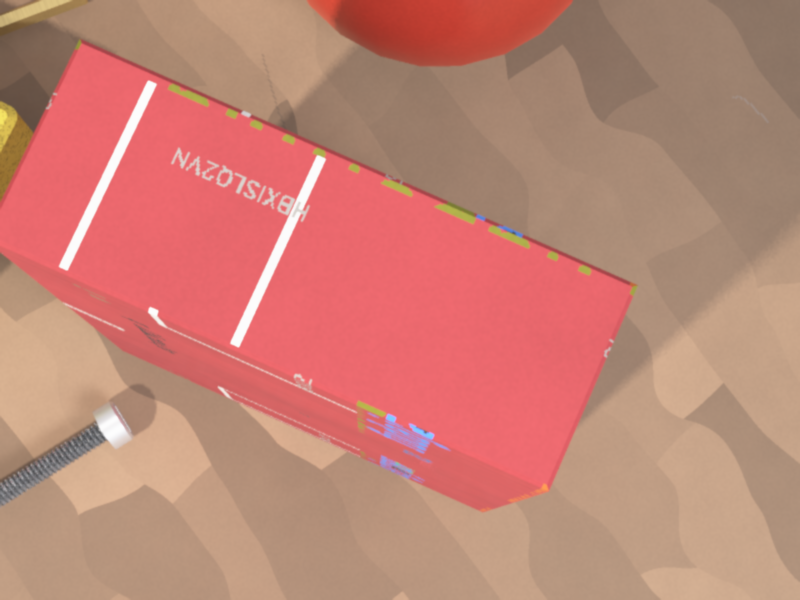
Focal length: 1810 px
Query: What's the distance from my viewpoint to the spot at pixel 299,401?
A: 4.5 in
B: 7.9 in
C: 2.6 in
D: 13.8 in
Result: D: 13.8 in
Query: Please report the distance between the lens and the box seen at 309,283.
A: 11.7 in
B: 53.9 in
C: 25.2 in
Result: A: 11.7 in
Query: Is the spot at pixel 359,445 located more distant from the camera compared to the spot at pixel 319,378?
A: Yes
B: No
Result: A: Yes
